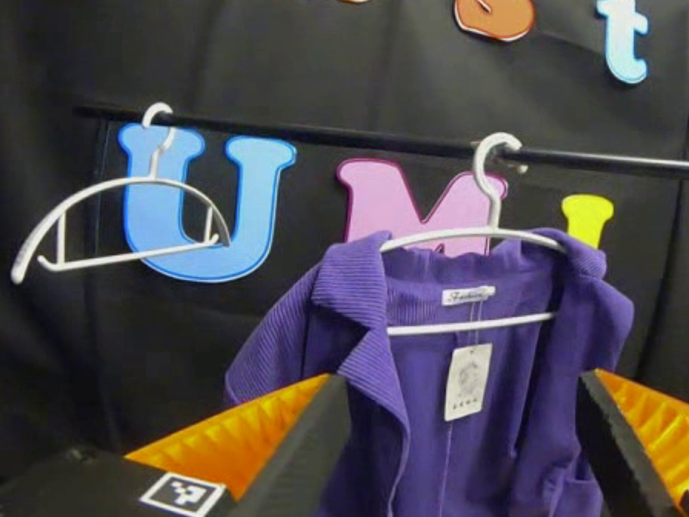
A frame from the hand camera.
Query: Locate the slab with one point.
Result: Slab not visible.
Query: Locate the single purple ribbed knit cardigan with one point.
Result: (x=466, y=450)
